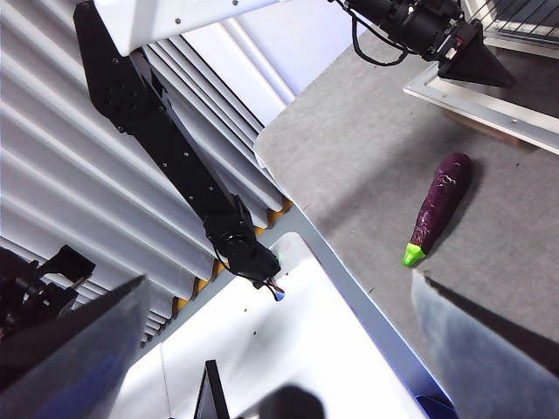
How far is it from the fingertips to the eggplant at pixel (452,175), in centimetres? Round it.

44

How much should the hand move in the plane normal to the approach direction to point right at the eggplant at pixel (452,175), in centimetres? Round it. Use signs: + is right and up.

[22, -7]

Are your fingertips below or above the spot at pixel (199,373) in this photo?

above

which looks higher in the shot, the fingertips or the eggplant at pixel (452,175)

the eggplant at pixel (452,175)

